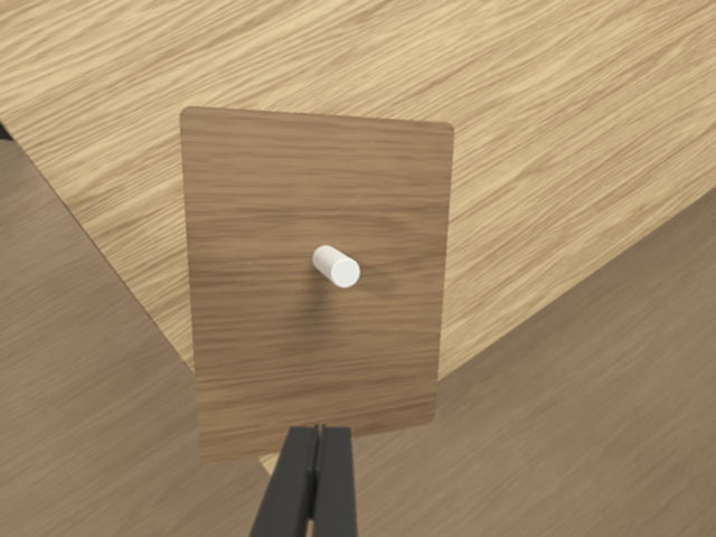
**Does the camera see the cylinder at (336, 266) at a greater distance than point (64, 471)?**
No.

**Find the distance between point (665, 374) and the camera.**
184.8 cm.

**Could you estimate how far point (116, 341) is from the camera?**
111.7 cm.

**Which is closer to where the photo was taken from, point (235, 445) or point (566, 465)?**
Point (235, 445).

**the camera and point (176, 430) less than 200 cm apart?**
Yes.

**Now find how far point (566, 465) is from point (665, 374).**
56.1 cm.

**how far away is point (157, 18) from the camera in this shot**
35.3 cm.

